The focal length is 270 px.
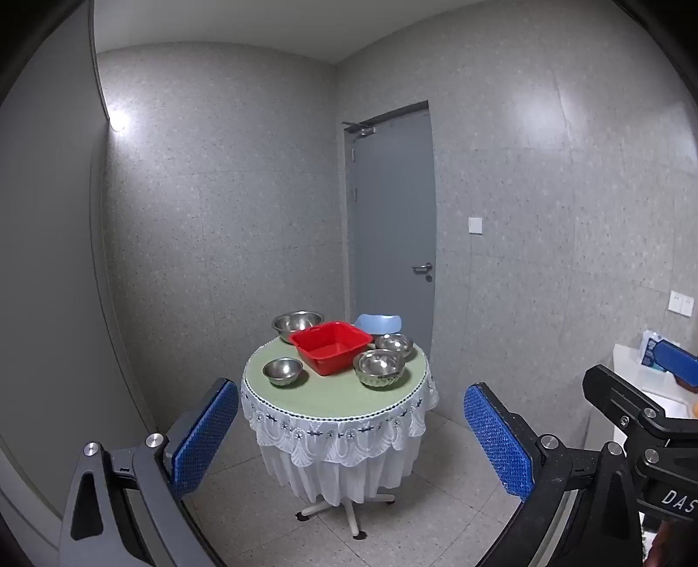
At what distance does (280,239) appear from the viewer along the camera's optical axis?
2.022 m

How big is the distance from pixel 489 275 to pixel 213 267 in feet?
5.717

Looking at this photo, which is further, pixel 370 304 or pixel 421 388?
pixel 370 304

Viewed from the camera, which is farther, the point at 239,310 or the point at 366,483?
the point at 239,310

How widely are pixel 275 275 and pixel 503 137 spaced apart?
181.8cm

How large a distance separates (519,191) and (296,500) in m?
2.001

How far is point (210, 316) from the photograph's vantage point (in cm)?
174.8

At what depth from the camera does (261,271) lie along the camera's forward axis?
1970 mm

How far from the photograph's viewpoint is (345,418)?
1.939 feet

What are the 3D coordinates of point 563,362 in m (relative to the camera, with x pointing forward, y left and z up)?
(1.002, -1.093, -0.340)

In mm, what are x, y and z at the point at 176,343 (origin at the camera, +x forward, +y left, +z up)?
(1601, 1177, -344)

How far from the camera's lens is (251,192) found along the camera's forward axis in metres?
1.792

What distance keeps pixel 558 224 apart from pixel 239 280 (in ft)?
6.558

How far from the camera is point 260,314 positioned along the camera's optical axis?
79.45 inches

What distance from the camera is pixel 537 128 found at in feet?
2.934

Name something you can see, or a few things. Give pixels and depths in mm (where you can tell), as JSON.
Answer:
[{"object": "small round table", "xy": [335, 395], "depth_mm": 678}, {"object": "fluted steel bowl", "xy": [378, 367], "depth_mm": 749}, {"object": "grey door", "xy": [393, 225]}, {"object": "pale blue plate", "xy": [378, 324]}, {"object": "red square basin", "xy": [331, 346]}]

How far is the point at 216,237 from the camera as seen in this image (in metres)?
1.688

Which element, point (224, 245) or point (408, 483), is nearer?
point (408, 483)
